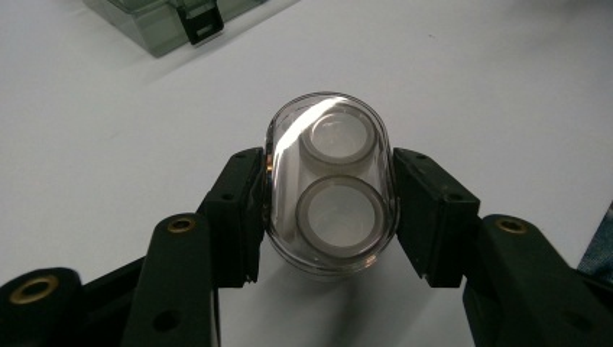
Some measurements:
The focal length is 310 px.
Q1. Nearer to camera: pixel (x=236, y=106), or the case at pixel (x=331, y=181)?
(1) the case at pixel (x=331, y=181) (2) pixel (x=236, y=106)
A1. 1

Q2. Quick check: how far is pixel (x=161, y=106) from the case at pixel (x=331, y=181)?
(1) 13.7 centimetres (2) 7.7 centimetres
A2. 1

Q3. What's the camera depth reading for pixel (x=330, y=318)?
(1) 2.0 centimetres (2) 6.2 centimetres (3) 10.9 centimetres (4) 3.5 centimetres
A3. 3

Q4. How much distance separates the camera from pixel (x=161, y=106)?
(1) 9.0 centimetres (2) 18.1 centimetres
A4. 2

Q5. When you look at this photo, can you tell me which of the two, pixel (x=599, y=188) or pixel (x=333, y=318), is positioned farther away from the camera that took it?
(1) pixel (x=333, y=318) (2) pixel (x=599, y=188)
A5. 2

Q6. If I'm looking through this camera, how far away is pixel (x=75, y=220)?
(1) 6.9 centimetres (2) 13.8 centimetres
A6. 2

